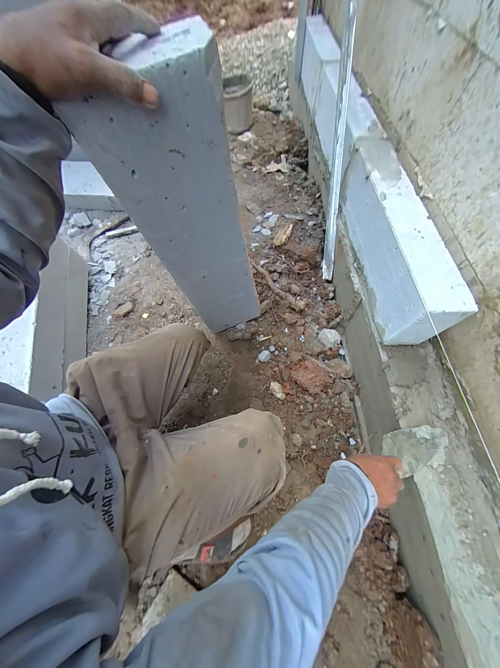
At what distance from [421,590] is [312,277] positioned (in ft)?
3.03

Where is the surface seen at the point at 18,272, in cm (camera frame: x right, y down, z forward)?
(-28.7, -7.6, 27.6)

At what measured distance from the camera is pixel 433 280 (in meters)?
0.47

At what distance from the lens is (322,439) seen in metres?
0.68

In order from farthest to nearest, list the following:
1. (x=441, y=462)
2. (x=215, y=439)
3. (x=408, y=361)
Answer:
1. (x=408, y=361)
2. (x=441, y=462)
3. (x=215, y=439)

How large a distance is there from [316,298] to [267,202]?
533 mm

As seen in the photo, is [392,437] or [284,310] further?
[284,310]

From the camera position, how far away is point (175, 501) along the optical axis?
1.048ft

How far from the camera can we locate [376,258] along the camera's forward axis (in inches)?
24.15

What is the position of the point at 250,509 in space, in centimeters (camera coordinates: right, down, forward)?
(0.1, 27.4, 34.8)

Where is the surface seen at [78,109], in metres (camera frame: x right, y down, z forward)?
(-0.176, -0.230, 0.228)

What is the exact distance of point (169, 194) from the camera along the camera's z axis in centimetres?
33.1

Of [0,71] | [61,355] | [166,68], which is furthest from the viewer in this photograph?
[61,355]

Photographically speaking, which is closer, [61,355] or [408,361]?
[408,361]

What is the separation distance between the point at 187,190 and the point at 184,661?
0.48m

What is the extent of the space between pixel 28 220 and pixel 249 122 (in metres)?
1.68

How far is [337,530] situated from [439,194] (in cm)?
73.8

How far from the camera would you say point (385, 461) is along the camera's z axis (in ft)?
1.36

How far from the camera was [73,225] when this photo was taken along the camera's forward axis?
1.11m

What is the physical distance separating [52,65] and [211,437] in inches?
18.00

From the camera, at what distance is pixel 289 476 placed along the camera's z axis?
59.3 cm

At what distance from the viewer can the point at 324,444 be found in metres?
0.68

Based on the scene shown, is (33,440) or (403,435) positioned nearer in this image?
(33,440)
